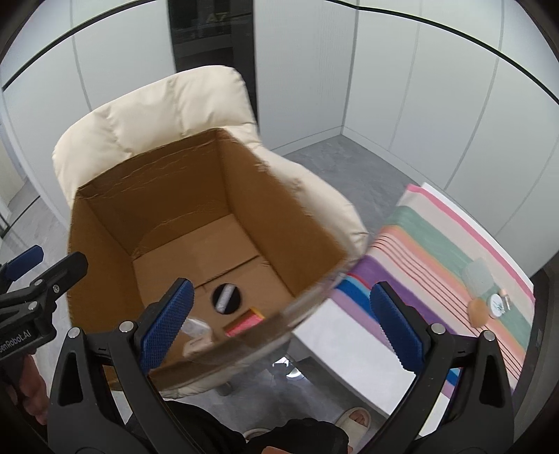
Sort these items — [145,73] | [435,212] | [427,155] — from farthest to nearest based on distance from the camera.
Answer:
[427,155] > [145,73] > [435,212]

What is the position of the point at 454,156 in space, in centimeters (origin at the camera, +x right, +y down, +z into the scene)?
(100.0, -36.6, 89.1)

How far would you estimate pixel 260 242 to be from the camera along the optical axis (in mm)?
394

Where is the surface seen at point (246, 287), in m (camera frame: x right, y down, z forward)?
(-0.060, 0.121, 0.374)

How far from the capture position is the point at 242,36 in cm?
67.2

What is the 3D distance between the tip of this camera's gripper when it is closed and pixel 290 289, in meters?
0.254

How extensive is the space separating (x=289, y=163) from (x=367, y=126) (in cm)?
121.0

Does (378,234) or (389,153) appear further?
(389,153)

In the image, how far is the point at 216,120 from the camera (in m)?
0.455

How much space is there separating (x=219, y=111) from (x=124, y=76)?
0.525 metres

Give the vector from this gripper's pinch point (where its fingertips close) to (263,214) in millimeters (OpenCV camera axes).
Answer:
(-25, -46, 187)

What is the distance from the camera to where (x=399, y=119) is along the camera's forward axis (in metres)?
1.091

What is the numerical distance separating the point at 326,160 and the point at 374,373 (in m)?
1.265

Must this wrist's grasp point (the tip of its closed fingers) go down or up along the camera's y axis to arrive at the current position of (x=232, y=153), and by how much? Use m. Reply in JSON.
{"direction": "up", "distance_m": 0.141}

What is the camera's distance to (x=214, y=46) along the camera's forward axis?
1.963 metres

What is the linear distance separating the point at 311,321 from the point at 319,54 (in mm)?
1291

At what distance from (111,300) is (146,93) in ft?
1.448

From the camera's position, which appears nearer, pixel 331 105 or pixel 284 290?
pixel 284 290

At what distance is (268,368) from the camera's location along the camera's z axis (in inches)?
24.01

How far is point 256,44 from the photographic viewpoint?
73.4cm

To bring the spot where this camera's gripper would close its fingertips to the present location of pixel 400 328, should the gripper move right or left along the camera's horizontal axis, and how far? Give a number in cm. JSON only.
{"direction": "right", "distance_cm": 4.9}

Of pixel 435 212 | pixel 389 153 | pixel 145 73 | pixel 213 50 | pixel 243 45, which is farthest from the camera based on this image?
pixel 213 50

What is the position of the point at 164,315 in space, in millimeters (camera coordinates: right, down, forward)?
(-48, 40, 74)

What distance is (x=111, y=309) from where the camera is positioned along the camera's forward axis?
8.29 inches

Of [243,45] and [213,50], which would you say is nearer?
[243,45]

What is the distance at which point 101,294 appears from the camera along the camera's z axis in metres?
0.203

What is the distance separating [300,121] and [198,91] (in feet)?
3.076
